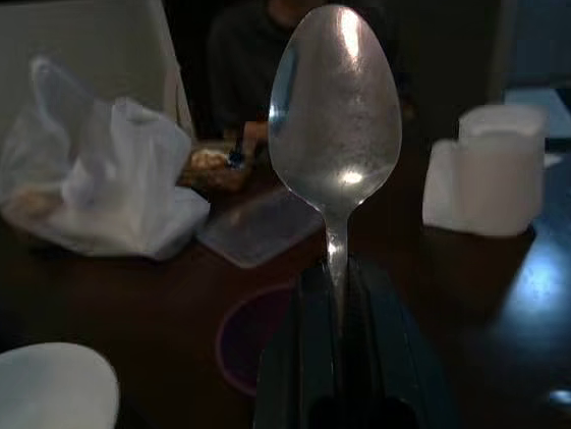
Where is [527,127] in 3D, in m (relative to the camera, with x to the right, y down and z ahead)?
(0.218, -0.078, 0.372)

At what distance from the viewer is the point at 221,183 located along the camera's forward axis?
575mm

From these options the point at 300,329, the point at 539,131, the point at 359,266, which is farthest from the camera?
the point at 539,131

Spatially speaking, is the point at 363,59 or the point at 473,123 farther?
the point at 473,123

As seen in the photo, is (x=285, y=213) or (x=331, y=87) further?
(x=285, y=213)

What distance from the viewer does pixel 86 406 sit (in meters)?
0.27

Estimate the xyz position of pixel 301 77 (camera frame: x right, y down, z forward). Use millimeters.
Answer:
(5, -40, 121)

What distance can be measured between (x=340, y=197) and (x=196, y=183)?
48.5cm

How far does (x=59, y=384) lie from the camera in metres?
0.28

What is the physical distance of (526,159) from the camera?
37.4 cm

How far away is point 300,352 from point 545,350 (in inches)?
11.43

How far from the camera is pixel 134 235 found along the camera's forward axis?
17.16 inches

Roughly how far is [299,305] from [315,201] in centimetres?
4.5

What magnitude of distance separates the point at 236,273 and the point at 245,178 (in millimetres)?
208

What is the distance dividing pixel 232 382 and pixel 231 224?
0.29m

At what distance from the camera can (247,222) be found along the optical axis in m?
0.50

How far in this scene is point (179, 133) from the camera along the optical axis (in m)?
0.49

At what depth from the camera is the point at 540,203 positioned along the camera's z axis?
405 mm

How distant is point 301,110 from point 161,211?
1.154 ft

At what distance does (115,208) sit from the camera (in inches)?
17.76

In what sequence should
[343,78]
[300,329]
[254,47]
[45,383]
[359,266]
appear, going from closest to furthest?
[300,329]
[359,266]
[343,78]
[45,383]
[254,47]

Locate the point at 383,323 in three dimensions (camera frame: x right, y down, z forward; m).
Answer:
(0.018, 0.020, 0.075)
